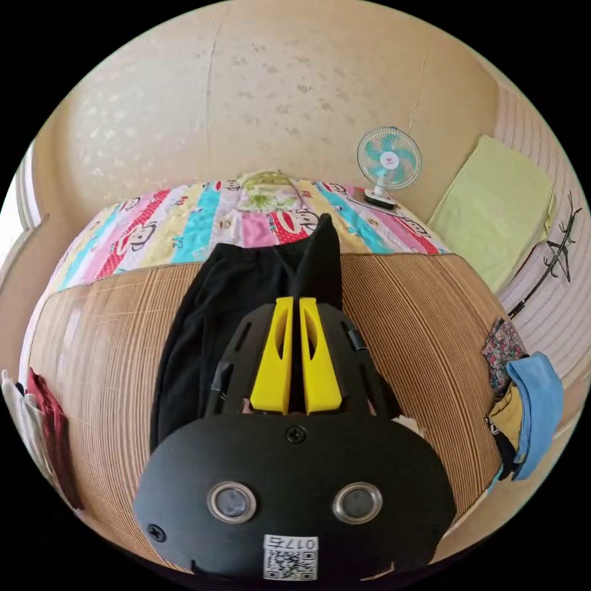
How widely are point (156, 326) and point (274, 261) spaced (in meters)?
0.297

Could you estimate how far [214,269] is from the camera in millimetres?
361

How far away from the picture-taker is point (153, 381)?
215 mm

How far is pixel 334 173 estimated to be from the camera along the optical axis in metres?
0.913

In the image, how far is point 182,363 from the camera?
0.235 metres

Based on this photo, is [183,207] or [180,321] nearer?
[180,321]

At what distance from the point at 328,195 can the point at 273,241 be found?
558 mm

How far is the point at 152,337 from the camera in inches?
10.28

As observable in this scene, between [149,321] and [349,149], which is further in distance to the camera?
[349,149]

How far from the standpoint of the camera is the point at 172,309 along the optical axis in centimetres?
30.5

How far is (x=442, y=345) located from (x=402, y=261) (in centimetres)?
30.3

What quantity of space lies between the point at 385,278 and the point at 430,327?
0.176m

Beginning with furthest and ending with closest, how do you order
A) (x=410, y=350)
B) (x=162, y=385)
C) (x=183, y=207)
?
(x=183, y=207) > (x=410, y=350) > (x=162, y=385)

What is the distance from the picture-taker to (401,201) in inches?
42.39

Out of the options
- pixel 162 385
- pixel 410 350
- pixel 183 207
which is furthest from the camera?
pixel 183 207

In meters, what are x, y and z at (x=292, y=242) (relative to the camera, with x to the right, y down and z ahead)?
(-0.011, -0.161, 0.460)

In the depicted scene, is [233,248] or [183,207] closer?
[233,248]

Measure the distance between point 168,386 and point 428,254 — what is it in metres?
0.889

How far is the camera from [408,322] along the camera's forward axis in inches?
13.80

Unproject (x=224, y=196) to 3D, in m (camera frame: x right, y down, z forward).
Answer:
(-0.329, -0.480, 0.672)

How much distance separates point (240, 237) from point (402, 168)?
0.876 metres

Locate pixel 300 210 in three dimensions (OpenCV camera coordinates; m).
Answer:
(0.019, -0.362, 0.640)

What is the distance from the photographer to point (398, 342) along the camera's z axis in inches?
12.39
